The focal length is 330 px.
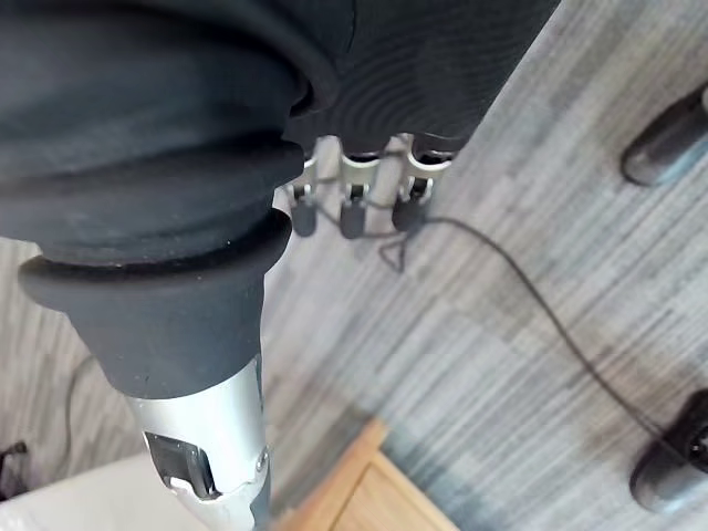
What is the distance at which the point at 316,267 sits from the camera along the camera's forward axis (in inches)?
25.80

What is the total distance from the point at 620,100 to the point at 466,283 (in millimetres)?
309

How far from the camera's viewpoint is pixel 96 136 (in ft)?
0.129

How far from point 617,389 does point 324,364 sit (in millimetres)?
483

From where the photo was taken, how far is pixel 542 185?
0.479m

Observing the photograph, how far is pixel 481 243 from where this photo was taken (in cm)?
52.8

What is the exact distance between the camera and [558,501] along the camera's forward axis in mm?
541

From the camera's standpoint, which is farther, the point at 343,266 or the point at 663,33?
the point at 343,266

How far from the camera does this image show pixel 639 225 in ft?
1.448

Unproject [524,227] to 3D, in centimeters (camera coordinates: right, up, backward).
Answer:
(27.0, 7.8, -49.9)

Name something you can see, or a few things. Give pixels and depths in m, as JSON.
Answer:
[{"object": "grey striped floor", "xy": [520, 364], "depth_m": 0.535}]

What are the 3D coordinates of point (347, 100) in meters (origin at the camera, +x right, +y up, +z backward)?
(0.001, 0.042, -0.079)

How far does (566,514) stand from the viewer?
53.9cm

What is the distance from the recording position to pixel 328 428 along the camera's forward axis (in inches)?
27.82

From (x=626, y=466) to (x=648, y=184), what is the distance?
1.346 ft

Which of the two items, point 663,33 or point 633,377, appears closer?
point 663,33

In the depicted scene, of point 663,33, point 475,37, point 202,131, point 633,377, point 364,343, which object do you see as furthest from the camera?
point 364,343

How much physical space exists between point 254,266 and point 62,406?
1.649 metres
